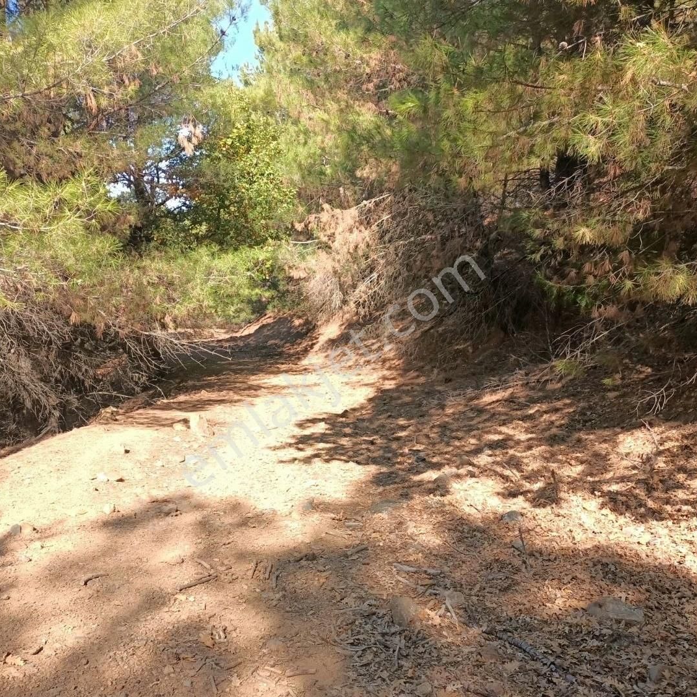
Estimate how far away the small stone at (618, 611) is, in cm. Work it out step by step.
Opposite edges: (587, 606), (643, 613)
Real span ≈ 28.1 cm
Apparent span = √((643 - 587)² + (613 - 606)²) = 56 px
Focal length ≈ 590 px
Distance from the camera = focal length · real span / apparent span = 590 · 28.1 / 56 = 296.1 cm
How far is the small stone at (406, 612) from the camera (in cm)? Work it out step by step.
Opposite edges: (404, 597), (404, 628)
Real span ≈ 15.9 cm
Apparent span = 628 - 597 = 31 px
Distance from the camera = focal length · real span / apparent span = 590 · 15.9 / 31 = 302.6 cm
